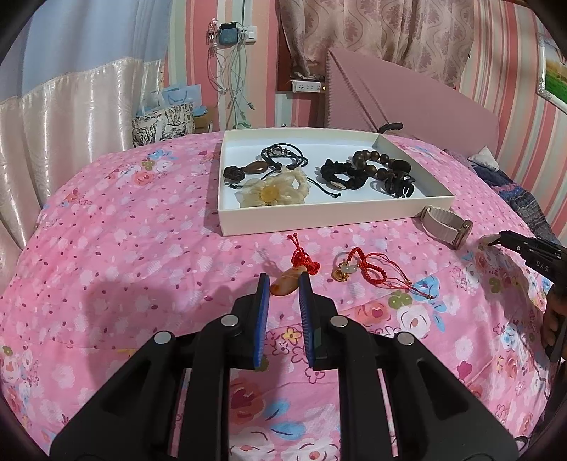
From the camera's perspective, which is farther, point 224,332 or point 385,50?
point 385,50

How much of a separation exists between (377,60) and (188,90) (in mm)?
978

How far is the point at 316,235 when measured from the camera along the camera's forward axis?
0.755 feet

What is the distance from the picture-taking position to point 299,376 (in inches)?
4.86

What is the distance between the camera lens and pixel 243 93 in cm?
91.9

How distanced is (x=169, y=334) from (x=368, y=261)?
0.189 meters

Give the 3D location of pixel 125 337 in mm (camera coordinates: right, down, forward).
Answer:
(-127, 89, 126)

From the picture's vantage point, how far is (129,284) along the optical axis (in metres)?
0.163

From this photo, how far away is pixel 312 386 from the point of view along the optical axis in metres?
0.118

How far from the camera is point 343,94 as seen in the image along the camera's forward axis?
2.957 feet

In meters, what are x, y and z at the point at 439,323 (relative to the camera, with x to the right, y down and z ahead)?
(0.143, 0.088, 0.148)

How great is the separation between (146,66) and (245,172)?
0.944 meters

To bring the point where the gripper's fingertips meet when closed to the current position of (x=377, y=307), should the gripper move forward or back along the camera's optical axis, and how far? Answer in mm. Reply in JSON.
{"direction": "forward", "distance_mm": 35}

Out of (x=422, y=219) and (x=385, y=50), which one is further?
(x=385, y=50)

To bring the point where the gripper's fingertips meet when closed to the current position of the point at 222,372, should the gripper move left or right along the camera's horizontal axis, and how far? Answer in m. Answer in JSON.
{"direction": "left", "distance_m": 0.017}

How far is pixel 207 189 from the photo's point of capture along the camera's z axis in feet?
0.919

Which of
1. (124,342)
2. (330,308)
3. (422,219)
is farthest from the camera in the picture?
(422,219)

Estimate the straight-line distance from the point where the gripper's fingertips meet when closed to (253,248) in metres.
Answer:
0.087

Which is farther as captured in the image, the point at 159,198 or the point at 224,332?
the point at 159,198

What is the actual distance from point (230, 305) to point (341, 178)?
0.245 meters

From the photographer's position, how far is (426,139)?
3.711 ft

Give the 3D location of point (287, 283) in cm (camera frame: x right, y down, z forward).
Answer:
(0.2, 3.5, 13.4)

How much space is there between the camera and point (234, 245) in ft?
0.697

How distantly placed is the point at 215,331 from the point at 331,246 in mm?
168

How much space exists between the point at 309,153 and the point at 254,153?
99 millimetres

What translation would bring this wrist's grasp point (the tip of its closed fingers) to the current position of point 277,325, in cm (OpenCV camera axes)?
(-0.4, 3.8, 2.3)

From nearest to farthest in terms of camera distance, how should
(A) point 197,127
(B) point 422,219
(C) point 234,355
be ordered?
1. (C) point 234,355
2. (B) point 422,219
3. (A) point 197,127
